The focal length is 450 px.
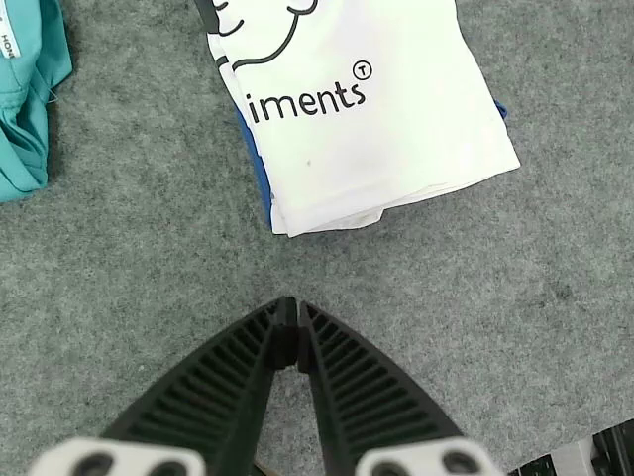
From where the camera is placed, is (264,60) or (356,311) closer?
(264,60)

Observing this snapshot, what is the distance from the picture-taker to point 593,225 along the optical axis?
1.078 ft

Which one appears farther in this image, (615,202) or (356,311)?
(615,202)

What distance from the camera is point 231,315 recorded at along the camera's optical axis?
27.0cm

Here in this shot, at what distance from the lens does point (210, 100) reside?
0.276 metres

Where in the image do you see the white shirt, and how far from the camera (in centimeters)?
(367, 108), 26.8 centimeters

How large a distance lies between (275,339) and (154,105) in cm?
20.4

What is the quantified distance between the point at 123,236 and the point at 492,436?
0.881 ft

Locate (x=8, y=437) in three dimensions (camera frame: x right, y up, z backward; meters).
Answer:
(-0.175, -0.109, -0.242)

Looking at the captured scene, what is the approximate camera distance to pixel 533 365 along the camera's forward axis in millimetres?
310

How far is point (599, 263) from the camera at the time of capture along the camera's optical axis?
1.074 ft

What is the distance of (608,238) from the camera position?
33.1 cm

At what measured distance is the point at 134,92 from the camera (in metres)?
0.268

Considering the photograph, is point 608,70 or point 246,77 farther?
point 608,70

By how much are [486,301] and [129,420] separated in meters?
0.269

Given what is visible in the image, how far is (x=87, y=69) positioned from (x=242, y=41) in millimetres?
94

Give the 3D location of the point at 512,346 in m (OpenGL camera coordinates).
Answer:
(0.128, -0.074, -0.308)

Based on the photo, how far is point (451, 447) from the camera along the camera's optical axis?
7.6 cm
